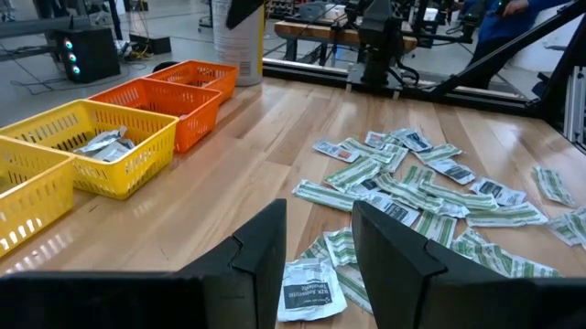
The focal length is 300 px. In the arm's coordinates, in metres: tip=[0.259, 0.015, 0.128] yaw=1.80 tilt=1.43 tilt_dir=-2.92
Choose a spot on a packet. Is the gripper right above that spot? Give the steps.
Packet: pixel (310, 288)
Going straight down, the gripper lands: below the image
Gap right in the image ≈ 0.014 m
Gap up in the image ≈ 0.077 m
Image right, in the arm's axes = (cos(yaw), sin(yaw)) = (cos(1.80), sin(1.80)) = (-0.227, 0.974)
Image up, in the arm's axes = (-sin(yaw), cos(yaw)) = (-0.974, -0.227)
Move = gap right × image right + gap up × image up = 0.014 × (-0.227, 0.974) + 0.077 × (-0.974, -0.227) = (-0.078, -0.004) m
Target = tip + move = (0.259, 0.015) + (-0.078, -0.004) = (0.181, 0.011) m
Distance to move = √((-0.078)² + (-0.004)²) = 0.078 m
Lined up (within 0.02 m)? 0.078 ≥ 0.02, so no
